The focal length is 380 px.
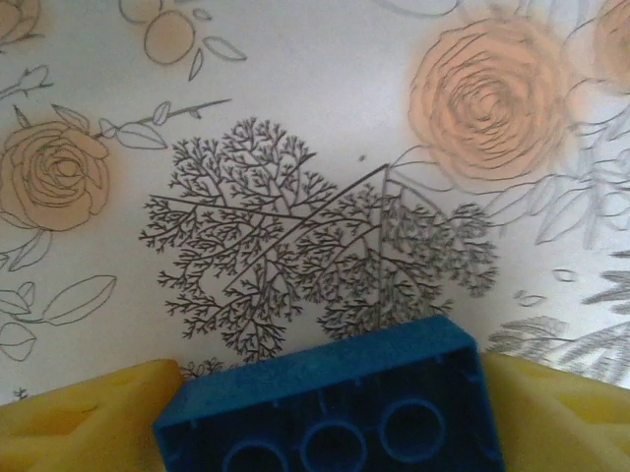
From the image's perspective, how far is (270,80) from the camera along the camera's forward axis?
9.0 cm

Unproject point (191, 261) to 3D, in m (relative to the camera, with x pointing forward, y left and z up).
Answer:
(0.093, 0.031, -0.006)

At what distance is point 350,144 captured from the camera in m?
0.092

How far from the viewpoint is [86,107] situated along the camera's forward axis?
0.090 meters

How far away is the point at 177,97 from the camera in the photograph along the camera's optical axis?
9.0cm

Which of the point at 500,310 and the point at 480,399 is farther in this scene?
the point at 500,310

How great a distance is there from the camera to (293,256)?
0.093m

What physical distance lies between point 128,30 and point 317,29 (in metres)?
0.044

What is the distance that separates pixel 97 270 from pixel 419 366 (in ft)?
0.256

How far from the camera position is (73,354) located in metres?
0.094

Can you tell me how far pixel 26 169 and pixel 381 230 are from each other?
3.41 inches

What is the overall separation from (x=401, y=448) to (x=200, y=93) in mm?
89

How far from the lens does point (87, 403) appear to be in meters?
0.071

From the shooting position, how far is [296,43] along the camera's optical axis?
0.090 meters

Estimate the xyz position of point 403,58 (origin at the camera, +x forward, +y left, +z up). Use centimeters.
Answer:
(9.1, -2.0, 4.2)
